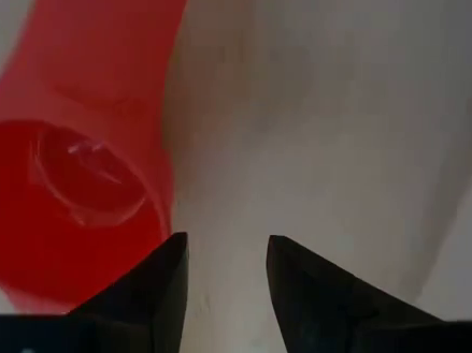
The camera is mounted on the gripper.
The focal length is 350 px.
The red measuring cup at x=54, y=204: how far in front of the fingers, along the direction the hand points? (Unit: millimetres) 37 millimetres
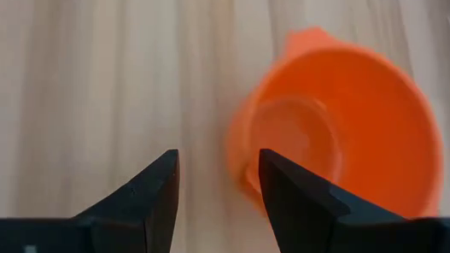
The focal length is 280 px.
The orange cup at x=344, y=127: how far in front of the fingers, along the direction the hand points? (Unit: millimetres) 43 millimetres
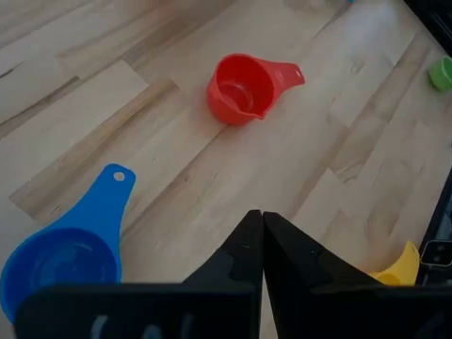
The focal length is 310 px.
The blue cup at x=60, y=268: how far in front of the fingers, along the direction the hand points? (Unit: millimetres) 115 millimetres
